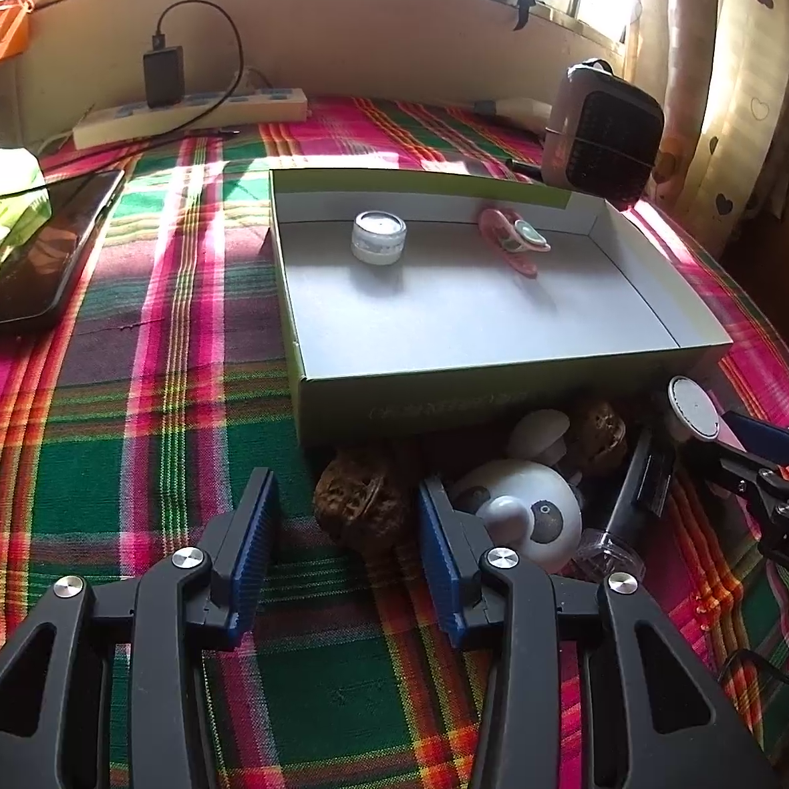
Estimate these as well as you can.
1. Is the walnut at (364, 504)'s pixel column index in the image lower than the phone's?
no
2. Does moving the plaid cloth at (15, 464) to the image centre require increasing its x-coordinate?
yes
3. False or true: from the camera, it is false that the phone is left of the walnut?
false
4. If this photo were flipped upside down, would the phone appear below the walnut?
yes
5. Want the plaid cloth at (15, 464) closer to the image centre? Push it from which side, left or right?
left
